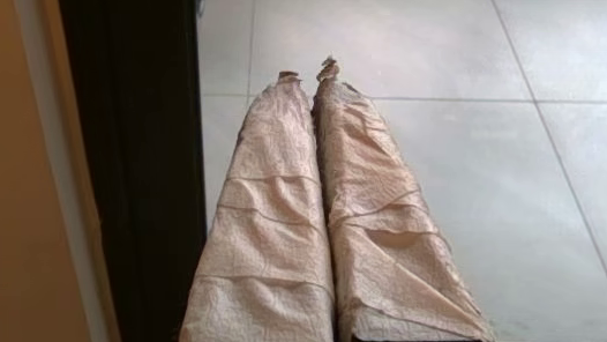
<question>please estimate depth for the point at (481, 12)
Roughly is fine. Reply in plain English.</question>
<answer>I'd estimate 176 centimeters.</answer>
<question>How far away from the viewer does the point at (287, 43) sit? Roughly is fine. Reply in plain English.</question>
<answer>The depth is 165 centimeters.</answer>
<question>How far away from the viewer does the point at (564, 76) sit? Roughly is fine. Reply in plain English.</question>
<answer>Roughly 161 centimeters from the viewpoint.</answer>
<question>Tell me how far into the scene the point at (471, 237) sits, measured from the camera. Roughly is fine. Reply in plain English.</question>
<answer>130 centimeters.</answer>
